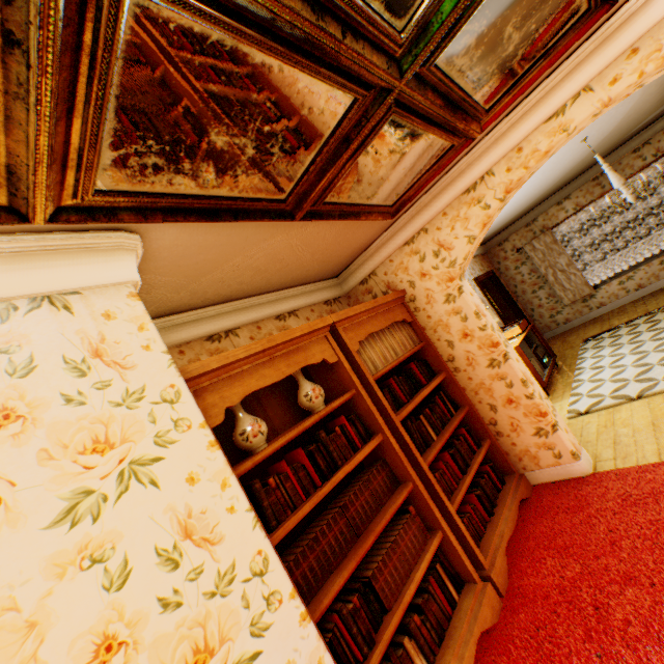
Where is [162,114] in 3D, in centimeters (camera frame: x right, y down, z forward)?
(-61, -78, 120)

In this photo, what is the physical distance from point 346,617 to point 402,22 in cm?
293

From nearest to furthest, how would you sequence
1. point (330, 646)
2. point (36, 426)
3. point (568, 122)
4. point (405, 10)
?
1. point (36, 426)
2. point (405, 10)
3. point (330, 646)
4. point (568, 122)

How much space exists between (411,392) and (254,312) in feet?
5.73

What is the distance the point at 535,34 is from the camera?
1992 mm

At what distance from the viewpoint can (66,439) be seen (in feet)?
3.91

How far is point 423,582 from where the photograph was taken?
7.67ft

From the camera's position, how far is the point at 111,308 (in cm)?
150

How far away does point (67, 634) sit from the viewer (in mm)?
982

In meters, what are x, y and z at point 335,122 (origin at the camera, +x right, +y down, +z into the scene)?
(0.02, -1.09, 1.72)

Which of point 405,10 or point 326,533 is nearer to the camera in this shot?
point 405,10

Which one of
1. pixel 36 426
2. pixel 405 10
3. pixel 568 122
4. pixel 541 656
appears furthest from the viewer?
pixel 568 122

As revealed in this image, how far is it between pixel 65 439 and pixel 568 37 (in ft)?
11.7

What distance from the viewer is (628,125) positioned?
5859 millimetres

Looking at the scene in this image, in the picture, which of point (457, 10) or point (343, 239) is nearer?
point (457, 10)

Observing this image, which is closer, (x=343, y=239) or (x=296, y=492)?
(x=296, y=492)

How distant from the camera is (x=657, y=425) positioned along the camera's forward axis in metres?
3.34

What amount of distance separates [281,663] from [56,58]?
2074 mm

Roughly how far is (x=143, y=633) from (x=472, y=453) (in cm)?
310

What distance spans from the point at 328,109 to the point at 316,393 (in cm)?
181

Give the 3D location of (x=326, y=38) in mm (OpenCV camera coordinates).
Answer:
(-21, -1090, 1234)

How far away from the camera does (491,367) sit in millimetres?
3525

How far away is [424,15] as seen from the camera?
140cm
